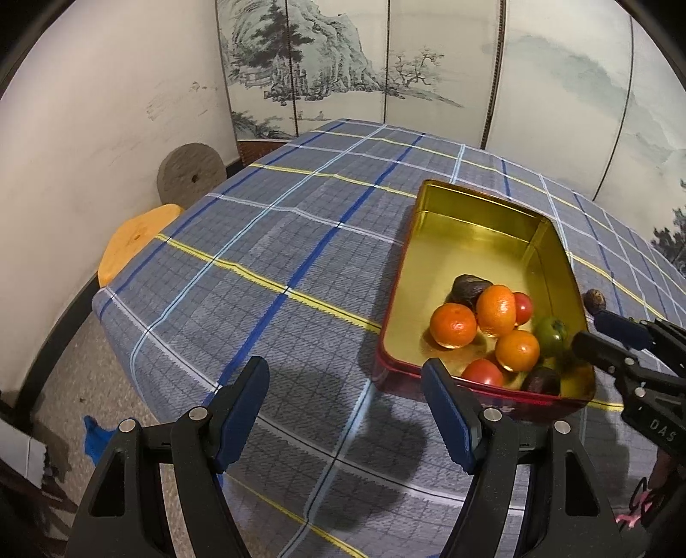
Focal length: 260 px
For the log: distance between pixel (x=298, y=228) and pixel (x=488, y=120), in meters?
0.845 meters
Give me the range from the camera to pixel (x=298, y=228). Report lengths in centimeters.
30.0 centimeters
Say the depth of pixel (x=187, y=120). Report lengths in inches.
43.6 inches
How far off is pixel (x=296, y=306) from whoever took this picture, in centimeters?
23.1 centimeters
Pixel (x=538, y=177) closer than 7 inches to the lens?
No
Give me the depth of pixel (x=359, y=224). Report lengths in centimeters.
30.6 centimeters
